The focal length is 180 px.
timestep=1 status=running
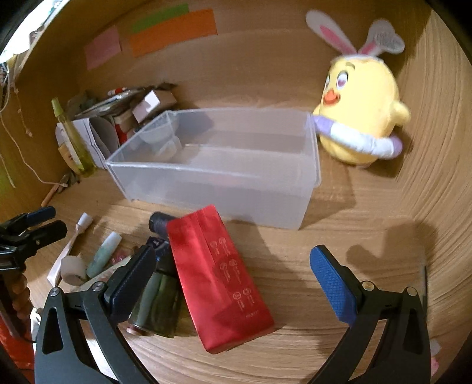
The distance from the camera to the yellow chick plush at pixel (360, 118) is seventeen centimetres.
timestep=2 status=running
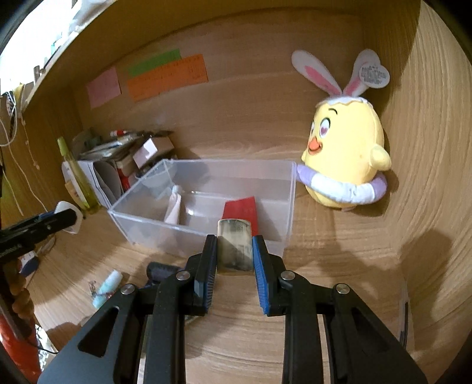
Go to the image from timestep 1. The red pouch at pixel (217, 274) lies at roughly thirteen centimetres from the camera.
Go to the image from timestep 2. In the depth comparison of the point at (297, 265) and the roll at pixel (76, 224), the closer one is the point at (297, 265).
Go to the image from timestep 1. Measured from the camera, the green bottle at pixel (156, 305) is twelve centimetres away.
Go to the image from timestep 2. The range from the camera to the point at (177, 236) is twenty-one centimetres.
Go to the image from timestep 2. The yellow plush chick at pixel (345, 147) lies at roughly twenty centimetres from the camera.
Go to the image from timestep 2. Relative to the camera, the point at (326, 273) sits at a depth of nineteen centimetres.
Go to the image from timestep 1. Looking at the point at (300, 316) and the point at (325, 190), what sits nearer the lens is the point at (300, 316).
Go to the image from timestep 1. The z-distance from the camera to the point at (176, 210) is twenty-three centimetres.
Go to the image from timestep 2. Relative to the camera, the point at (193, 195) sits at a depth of thirty-six centimetres.
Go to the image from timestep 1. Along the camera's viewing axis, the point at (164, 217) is nineteen centimetres out.
